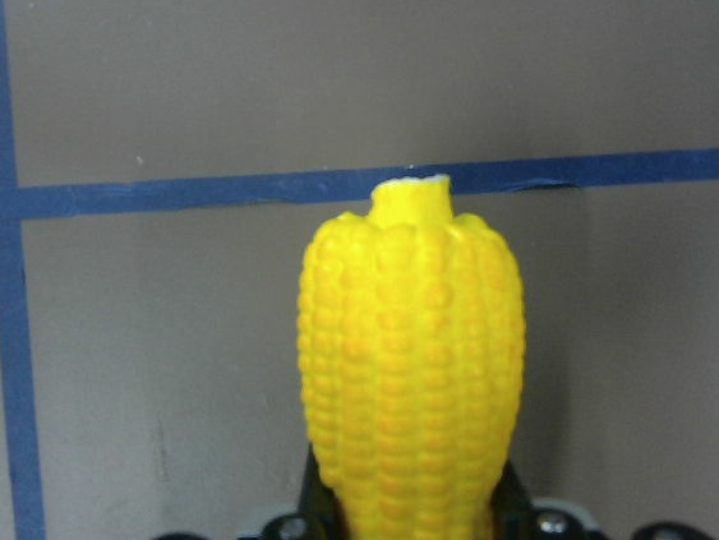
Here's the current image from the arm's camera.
**What's the distance to the point at (424, 424) from the camera position, in centimetres?**
12.3cm

**How far is the point at (63, 56) from where the picture was taken, in centimetres?**
18.3cm

**Does the point at (109, 245) lie beyond 30cm of the camera?**
no

**What's the distance from my viewpoint to the point at (151, 369), in centimetres?**
18.9cm

**i need the depth for the point at (600, 202)
(in centimetres)**
18.6cm

**Which is closer: the point at (332, 252), the point at (54, 150)?**
the point at (332, 252)

